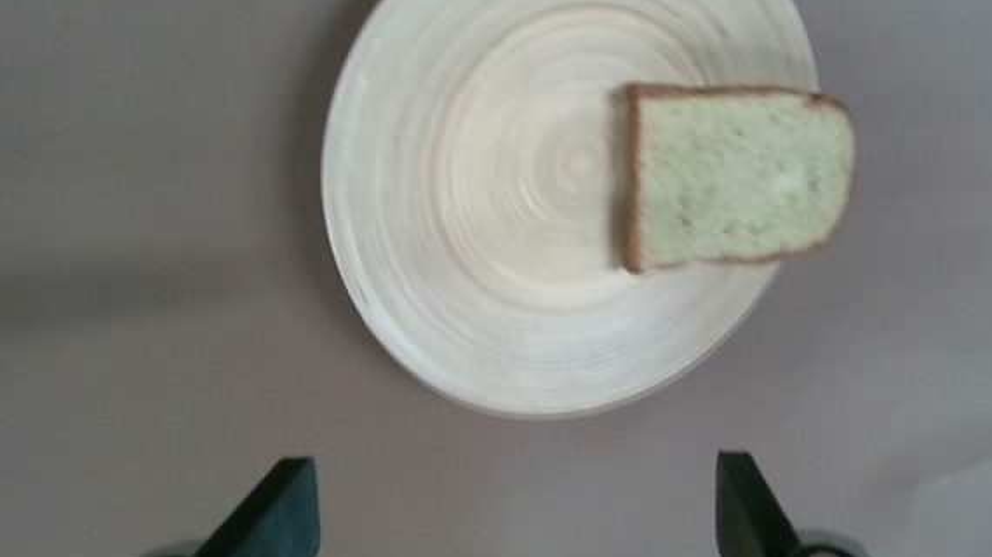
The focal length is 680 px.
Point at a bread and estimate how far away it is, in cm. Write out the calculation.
Location: (740, 171)
Opposite edges: (737, 261), (740, 87)
Size in the image = √((740 - 737)² + (261 - 87)²) = 174 px
Real size ≈ 11.0 cm
Distance from the camera = focal length × real size / size in the image = 680 × 11.0 / 174 = 43.0 cm
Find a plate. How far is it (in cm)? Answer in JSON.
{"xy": [474, 187], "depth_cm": 37.4}
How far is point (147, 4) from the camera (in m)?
0.29
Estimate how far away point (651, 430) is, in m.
0.51
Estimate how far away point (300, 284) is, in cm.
36.2
